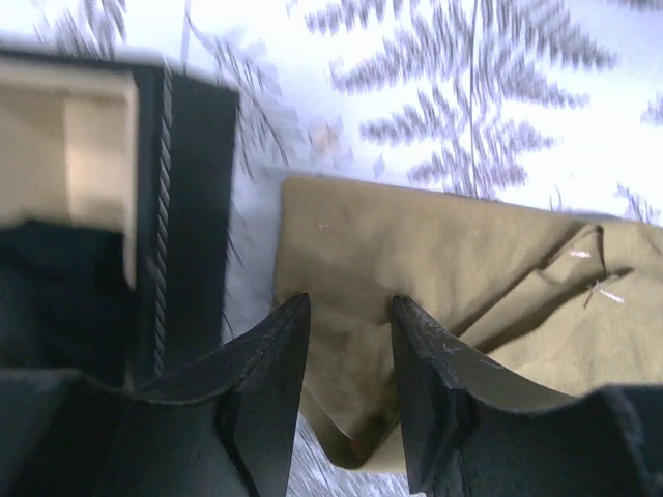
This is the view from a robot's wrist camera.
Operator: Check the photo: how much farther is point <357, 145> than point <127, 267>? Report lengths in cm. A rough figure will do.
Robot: From the camera, point <357, 145> is more distant than point <127, 267> by 3 centimeters.
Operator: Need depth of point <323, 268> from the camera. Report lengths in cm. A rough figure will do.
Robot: From the viewpoint of this photo, point <323, 268> is 15 centimeters away.
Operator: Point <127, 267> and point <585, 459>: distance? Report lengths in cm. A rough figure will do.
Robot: The direct distance between point <127, 267> and point <585, 459> works out to 11 centimeters.
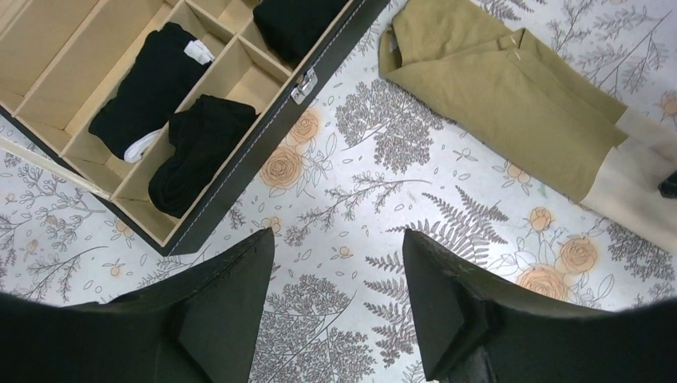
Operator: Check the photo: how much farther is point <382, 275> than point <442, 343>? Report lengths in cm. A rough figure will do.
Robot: From the camera, point <382, 275> is more distant than point <442, 343> by 19 centimeters.
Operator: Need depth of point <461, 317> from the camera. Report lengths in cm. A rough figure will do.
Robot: From the viewpoint of this photo, point <461, 317> is 8 centimeters away.
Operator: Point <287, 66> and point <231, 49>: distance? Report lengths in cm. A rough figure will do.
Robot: The direct distance between point <287, 66> and point <231, 49> works out to 5 centimeters.
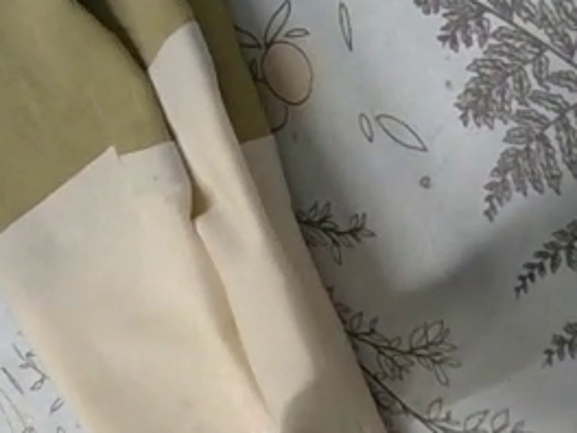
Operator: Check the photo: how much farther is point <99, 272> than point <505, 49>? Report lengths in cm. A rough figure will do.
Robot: From the camera, point <99, 272> is more distant than point <505, 49> by 5 centimeters.
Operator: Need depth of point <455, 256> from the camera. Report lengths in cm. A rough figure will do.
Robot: From the viewpoint of this photo, point <455, 256> is 15 centimeters away.
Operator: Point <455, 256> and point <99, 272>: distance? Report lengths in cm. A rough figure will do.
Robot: The direct distance between point <455, 256> and point <99, 272> works out to 7 centimeters.
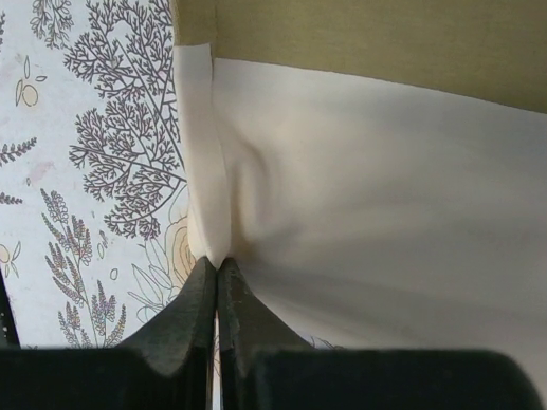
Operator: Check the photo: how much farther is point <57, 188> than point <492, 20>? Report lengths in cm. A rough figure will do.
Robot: From the camera, point <57, 188> is more distant than point <492, 20> by 5 centimeters.
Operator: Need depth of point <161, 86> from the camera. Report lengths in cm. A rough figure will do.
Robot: From the viewpoint of this photo, point <161, 86> is 14 centimeters away.
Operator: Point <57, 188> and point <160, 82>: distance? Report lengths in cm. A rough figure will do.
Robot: The direct distance between point <57, 188> and point <160, 82> works out to 6 centimeters.
